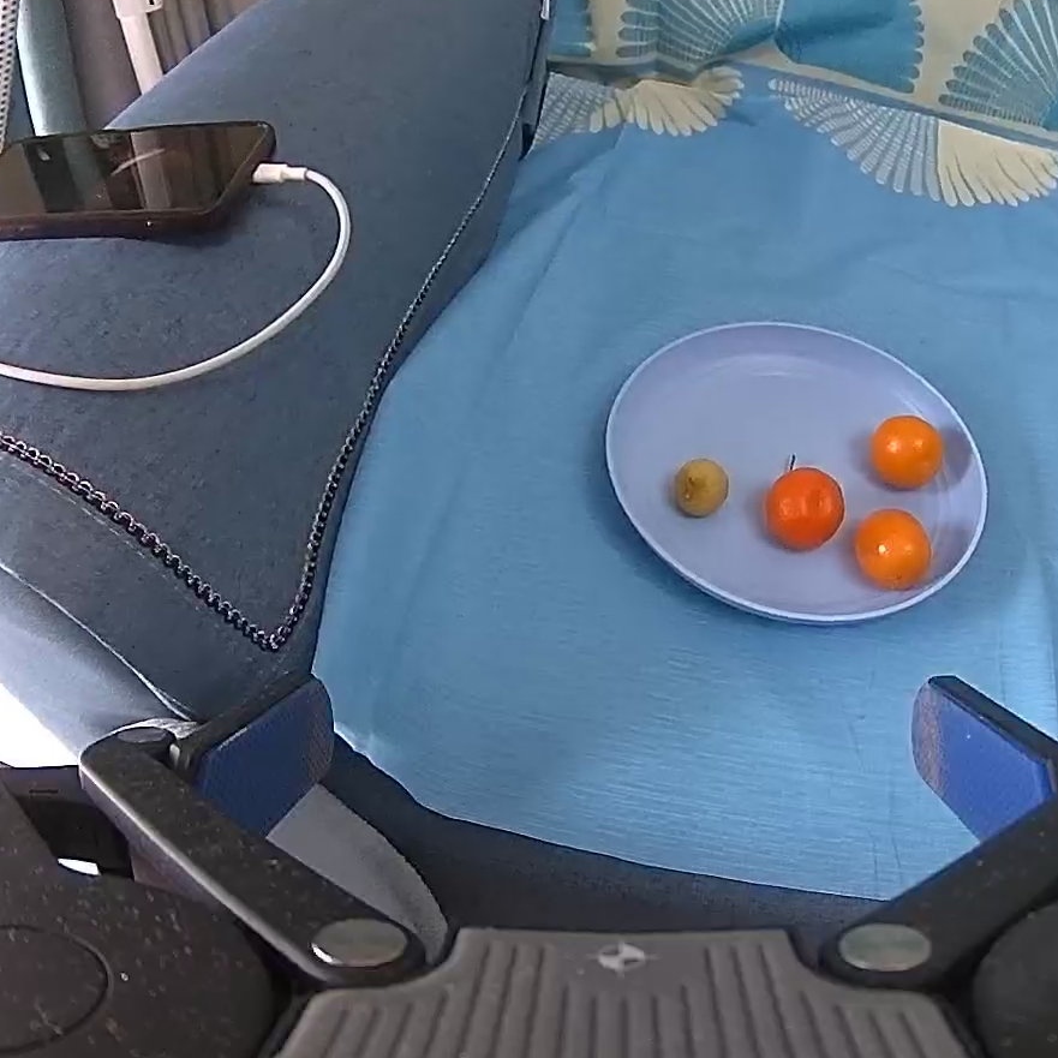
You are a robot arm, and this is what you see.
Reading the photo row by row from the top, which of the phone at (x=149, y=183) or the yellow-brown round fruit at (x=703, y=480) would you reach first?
the phone

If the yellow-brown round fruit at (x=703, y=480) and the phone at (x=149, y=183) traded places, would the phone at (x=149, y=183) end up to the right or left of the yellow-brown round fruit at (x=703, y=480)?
right

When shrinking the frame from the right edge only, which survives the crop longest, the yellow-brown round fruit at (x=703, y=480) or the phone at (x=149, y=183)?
the phone

